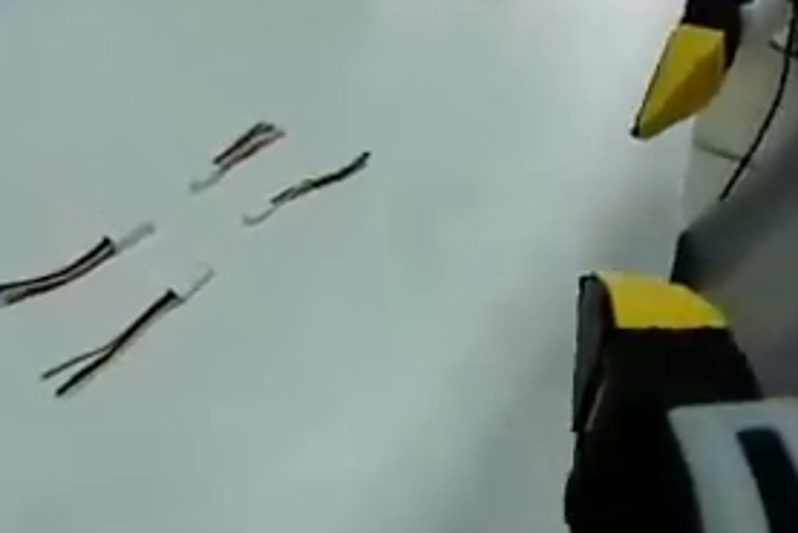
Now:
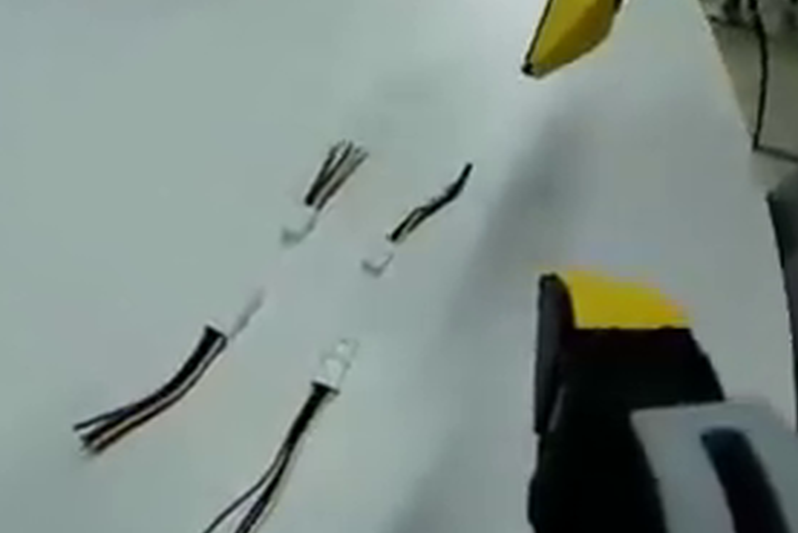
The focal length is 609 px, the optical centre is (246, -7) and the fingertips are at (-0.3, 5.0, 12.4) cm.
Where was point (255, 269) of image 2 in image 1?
[158, 204]
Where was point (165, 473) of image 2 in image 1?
[43, 328]
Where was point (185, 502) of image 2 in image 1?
[49, 349]
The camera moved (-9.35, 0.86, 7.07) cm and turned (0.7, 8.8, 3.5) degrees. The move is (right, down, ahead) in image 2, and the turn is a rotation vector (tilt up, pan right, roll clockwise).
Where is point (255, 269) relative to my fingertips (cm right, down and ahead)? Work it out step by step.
Match in image 1: (158, 204)
Lens distortion: noticeable, but triangulation still works here
Corrected for the turn = (158, 204) rotated by (-0.7, -8.8, -3.5) degrees = (73, 228)
Shift in x = 73 - 255 = -182 px
Pixels from centre = 73 - 246 = -173 px
Depth = (focal length · move right - pixels from centre · move ahead) / shift = (609 · (-9.35) - (-173) · 7.07) / (-182) = (-5694.15 - (-1223.11)) / (-182) = -4471.04 / (-182) = 24.6 cm
Right of the camera ≈ 0.4 cm
Down from the camera ≈ 12.1 cm
From the fingertips = (right, down, depth) - fingertips = (0.4, 12.1, 24.6) - (-0.3, 5.0, 12.4) = (0.7, 7.1, 12.2) cm
Between the fingers? no
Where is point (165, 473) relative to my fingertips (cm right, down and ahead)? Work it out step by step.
Match in image 1: (43, 328)
Lens distortion: too large to triangulate
Depth by eye ≈ 15.1 cm
Right of the camera ≈ -2.6 cm
Down from the camera ≈ 15.6 cm
From the fingertips = (right, down, depth) - fingertips = (-2.6, 15.6, 15.1) - (-0.3, 5.0, 12.4) = (-2.3, 10.6, 2.7) cm
Between the fingers? no
